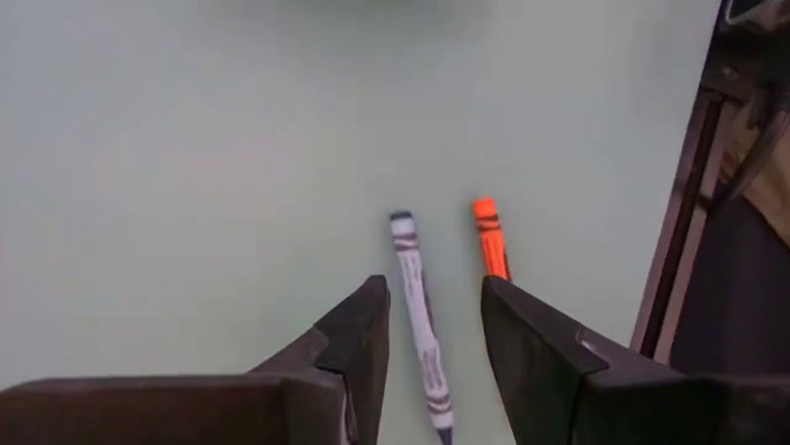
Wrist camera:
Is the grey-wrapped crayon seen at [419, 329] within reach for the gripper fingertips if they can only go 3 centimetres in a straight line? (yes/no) No
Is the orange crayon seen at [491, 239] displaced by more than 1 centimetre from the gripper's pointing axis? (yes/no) Yes
